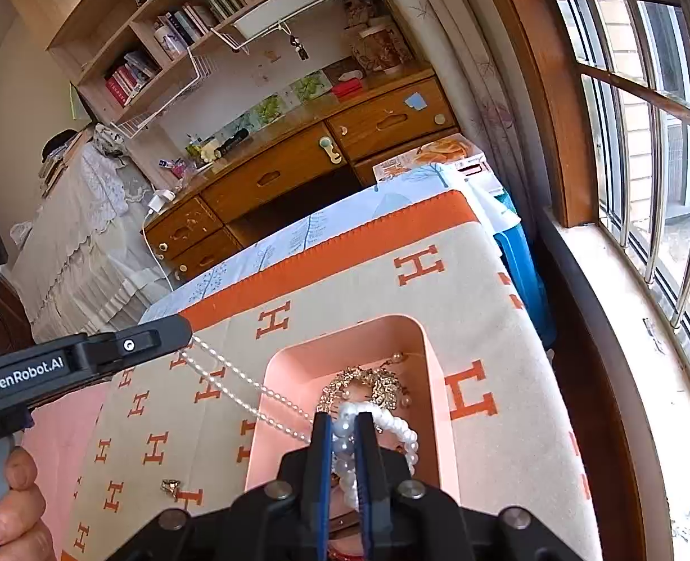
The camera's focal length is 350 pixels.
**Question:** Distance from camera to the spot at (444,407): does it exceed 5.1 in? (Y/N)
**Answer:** Y

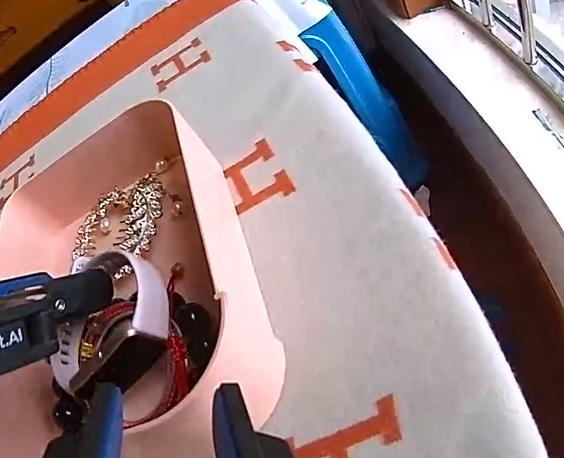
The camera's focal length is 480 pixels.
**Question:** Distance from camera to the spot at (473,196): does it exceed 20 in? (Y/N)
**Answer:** Y

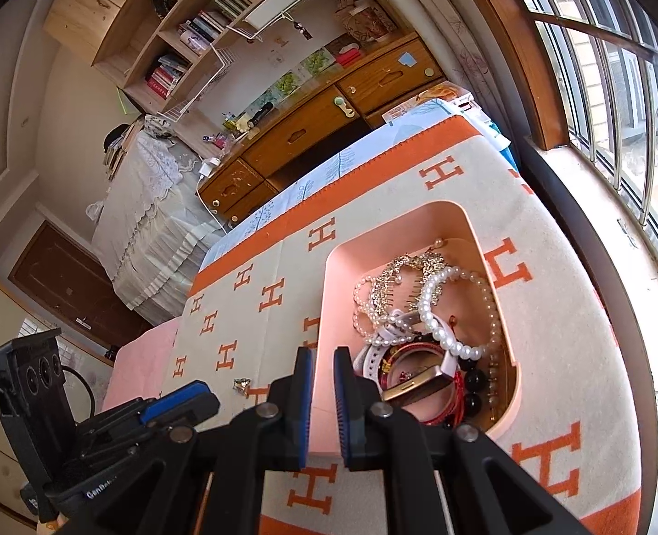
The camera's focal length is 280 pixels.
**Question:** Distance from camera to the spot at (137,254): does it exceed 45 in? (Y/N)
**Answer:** Y

